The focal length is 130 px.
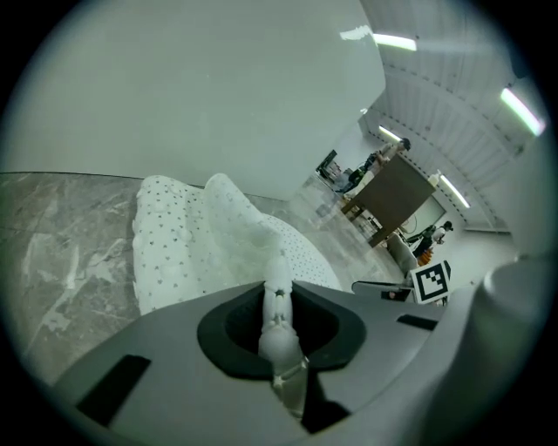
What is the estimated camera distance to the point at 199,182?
24.8 cm

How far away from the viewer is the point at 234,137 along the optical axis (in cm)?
21.5

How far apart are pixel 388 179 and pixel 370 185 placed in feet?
0.519

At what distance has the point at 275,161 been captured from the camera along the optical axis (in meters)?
0.315

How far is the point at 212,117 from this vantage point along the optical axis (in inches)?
6.60

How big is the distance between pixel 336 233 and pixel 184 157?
637 millimetres

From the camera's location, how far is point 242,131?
214mm

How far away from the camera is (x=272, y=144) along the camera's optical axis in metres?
0.269

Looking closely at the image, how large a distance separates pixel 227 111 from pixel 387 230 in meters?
1.284

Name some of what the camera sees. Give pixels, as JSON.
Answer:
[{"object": "mat", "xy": [192, 244]}]

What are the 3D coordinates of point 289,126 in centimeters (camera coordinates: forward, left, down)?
(25.3, -2.7, -20.3)

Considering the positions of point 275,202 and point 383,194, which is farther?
point 383,194

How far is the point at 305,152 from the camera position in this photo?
33.8 centimetres

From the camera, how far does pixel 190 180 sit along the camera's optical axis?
235mm

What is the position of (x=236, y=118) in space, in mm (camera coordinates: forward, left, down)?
(189, 70, -175)

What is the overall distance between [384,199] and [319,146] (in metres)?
0.977

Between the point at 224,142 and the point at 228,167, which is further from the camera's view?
the point at 228,167

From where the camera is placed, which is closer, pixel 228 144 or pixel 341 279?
pixel 228 144
